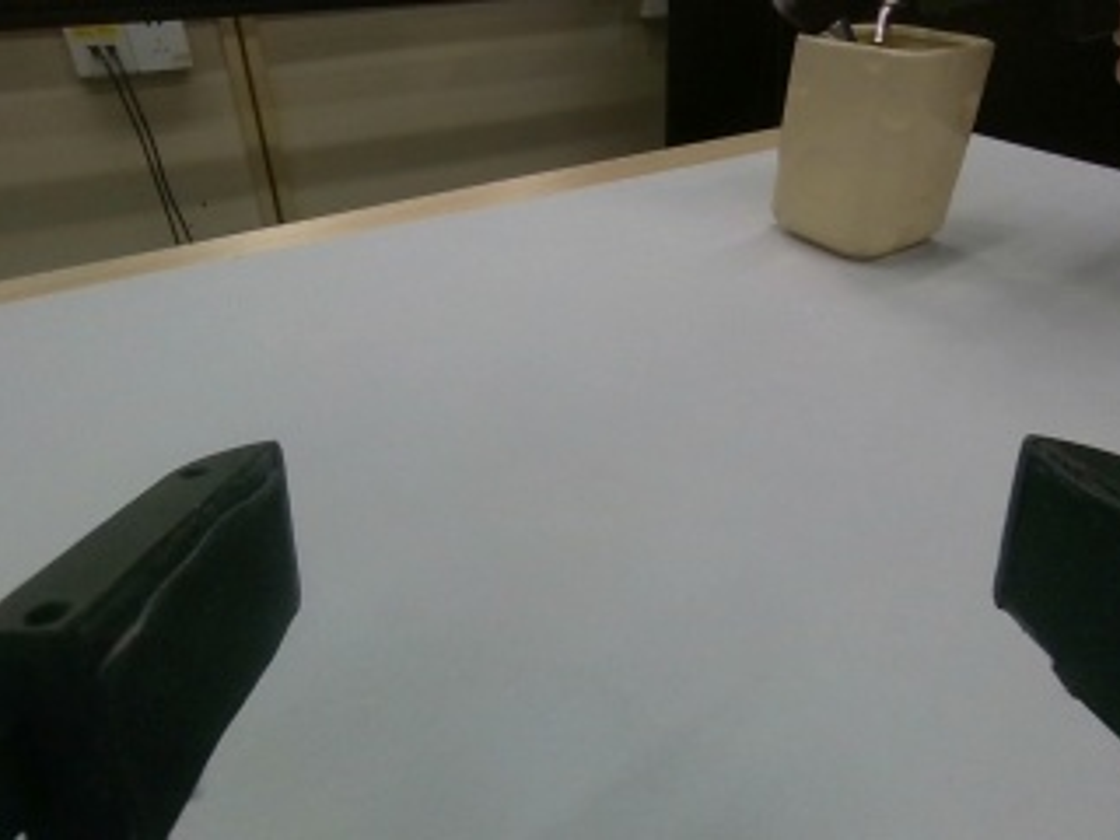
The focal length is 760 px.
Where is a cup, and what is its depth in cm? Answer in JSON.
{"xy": [883, 99], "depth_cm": 37.5}
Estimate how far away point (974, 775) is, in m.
0.18
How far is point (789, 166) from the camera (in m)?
0.43
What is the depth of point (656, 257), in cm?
42.9
